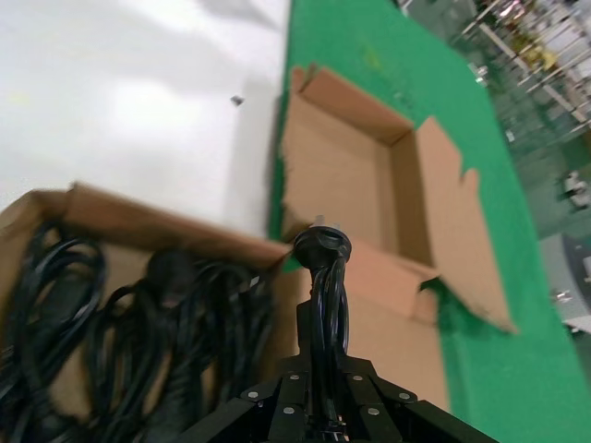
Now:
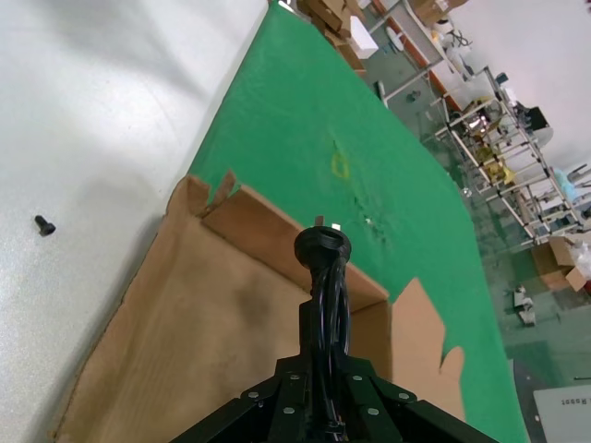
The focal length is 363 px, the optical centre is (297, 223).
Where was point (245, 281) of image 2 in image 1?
[329, 125]
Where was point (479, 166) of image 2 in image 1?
[515, 57]
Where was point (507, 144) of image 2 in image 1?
[547, 26]
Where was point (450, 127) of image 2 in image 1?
[478, 21]
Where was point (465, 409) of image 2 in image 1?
[482, 208]
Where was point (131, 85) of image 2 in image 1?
[242, 28]
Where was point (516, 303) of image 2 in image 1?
[567, 188]
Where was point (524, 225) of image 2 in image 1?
[574, 110]
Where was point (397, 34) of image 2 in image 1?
out of view
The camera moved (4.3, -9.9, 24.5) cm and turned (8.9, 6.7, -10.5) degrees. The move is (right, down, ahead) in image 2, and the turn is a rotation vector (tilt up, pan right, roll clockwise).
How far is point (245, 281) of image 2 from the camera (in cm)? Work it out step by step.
Match in image 1: (329, 125)
Lens distortion: small
Without the rotation = (329, 125) rotated by (-8.9, -6.7, 10.5) degrees = (298, 187)
Disparity in y = 187 - 281 = -94 px
Pixels from centre = 187 - 223 = -36 px
Depth = (focal length * move down - pixels from centre * move ahead) / disparity = (363 * (-9.9) - (-36) * 24.5) / (-94) = (-3593.7 - (-882)) / (-94) = -2711.7 / (-94) = 28.8 cm
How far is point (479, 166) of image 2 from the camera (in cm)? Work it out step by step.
Match in image 1: (515, 57)
Lens distortion: small
Without the rotation = (515, 57) rotated by (-8.9, -6.7, 10.5) degrees = (471, 162)
Disparity in x = 471 - 479 = -8 px, too small to triangulate
Depth ~ 432.3 cm
